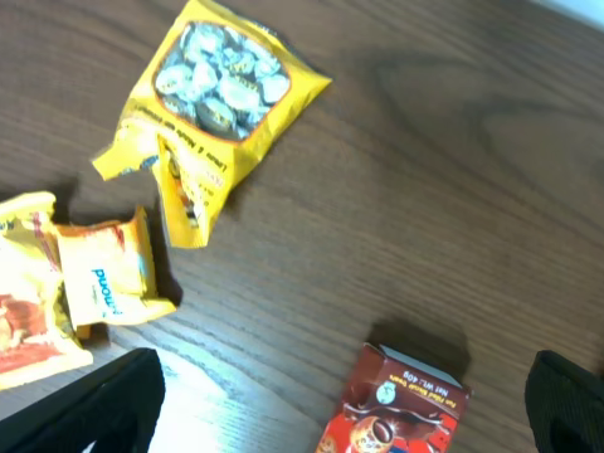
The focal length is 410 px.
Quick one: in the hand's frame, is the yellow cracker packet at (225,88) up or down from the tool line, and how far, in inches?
1.5 inches up
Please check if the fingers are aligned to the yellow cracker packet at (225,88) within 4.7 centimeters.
No
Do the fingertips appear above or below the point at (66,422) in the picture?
Above
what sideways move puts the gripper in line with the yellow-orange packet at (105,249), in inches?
5.8 inches to the left
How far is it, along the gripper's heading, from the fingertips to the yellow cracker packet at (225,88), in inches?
Approx. 7.9 inches
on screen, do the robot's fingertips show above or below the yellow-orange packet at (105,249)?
Below
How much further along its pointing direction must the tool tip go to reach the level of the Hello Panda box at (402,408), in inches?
Approx. 4.0 inches
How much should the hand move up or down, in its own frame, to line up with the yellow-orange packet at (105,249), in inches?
2.1 inches down
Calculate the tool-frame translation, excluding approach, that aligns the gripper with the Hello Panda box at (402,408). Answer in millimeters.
37 millimeters to the right and 135 millimeters down
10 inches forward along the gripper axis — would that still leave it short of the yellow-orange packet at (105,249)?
No
